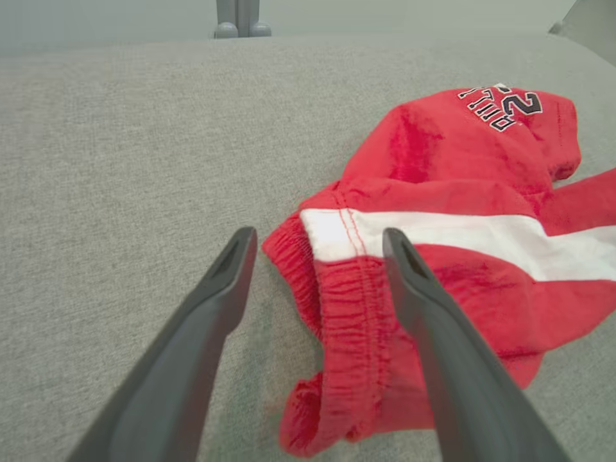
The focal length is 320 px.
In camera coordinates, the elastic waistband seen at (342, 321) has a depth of 106 mm.
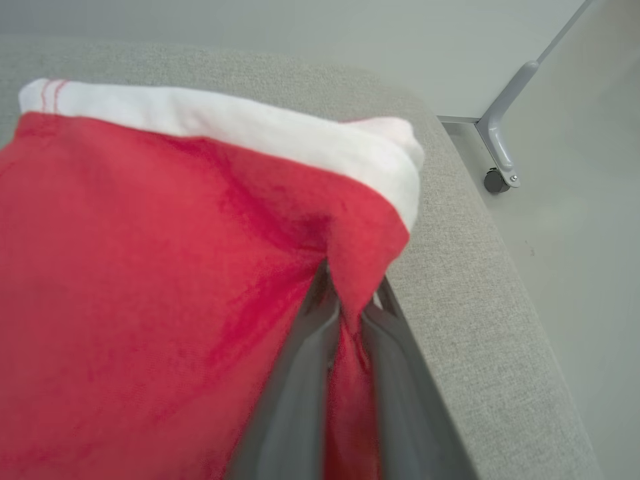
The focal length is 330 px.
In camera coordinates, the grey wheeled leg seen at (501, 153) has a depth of 713 mm.
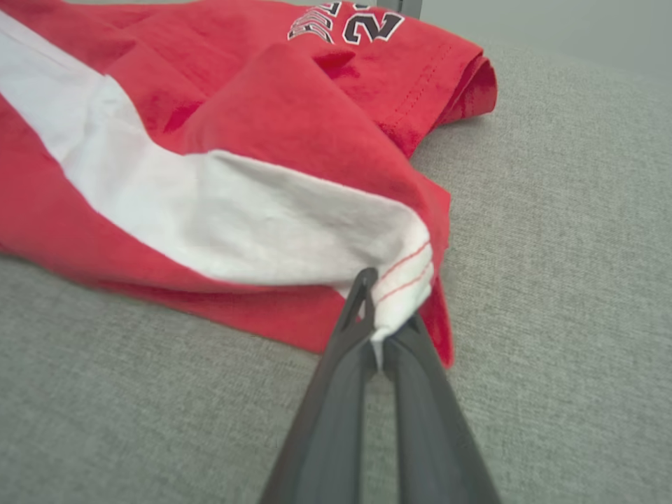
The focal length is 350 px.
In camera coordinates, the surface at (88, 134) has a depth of 127 mm.
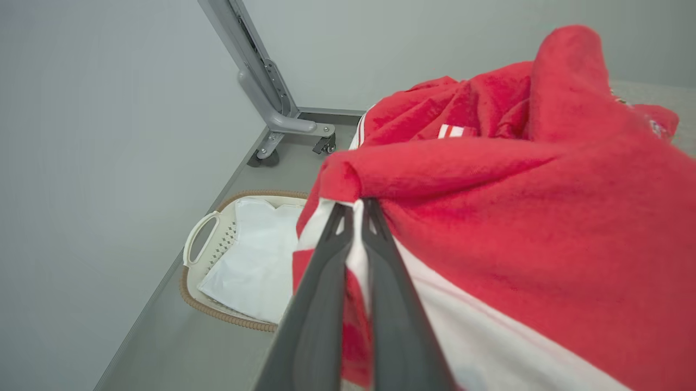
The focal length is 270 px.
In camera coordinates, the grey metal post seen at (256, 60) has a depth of 654 mm.
